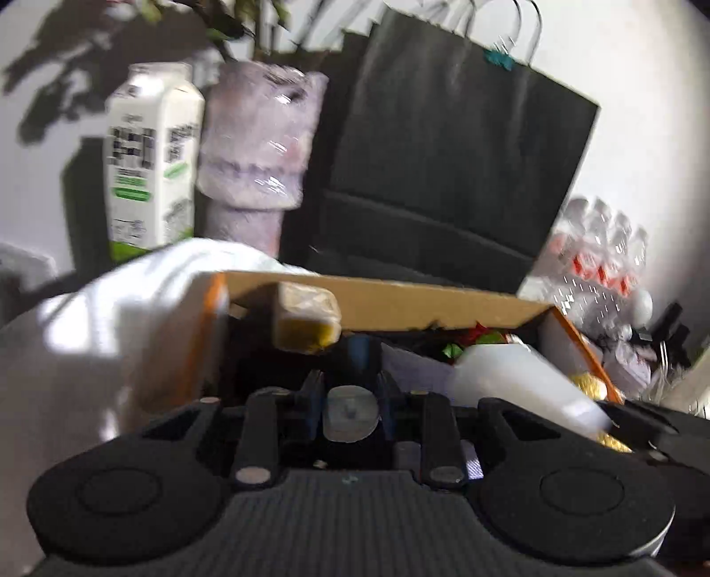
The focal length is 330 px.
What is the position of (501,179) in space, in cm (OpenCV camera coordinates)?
(15.2, -12.1, 30.1)

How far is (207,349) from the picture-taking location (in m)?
0.189

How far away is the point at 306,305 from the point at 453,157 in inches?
8.22

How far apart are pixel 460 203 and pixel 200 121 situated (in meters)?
0.282

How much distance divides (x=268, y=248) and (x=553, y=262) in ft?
1.385

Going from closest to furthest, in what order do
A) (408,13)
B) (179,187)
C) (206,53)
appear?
(408,13) < (179,187) < (206,53)

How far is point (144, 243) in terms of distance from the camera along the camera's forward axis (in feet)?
0.932

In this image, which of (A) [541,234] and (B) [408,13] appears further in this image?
(A) [541,234]

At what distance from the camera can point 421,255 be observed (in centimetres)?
35.3

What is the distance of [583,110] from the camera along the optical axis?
0.241 metres

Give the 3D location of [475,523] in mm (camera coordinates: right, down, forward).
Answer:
(21, 39, 44)

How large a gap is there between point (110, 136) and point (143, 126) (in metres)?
0.045

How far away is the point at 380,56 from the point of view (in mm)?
244

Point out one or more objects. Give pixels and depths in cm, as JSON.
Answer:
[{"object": "white towel", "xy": [111, 320], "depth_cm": 17.3}, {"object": "small grey disc", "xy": [351, 413], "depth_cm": 12.6}]

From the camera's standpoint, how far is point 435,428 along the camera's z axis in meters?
0.078

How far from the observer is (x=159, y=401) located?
6.84 inches

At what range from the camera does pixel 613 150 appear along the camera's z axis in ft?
1.152

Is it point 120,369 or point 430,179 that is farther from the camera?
point 430,179
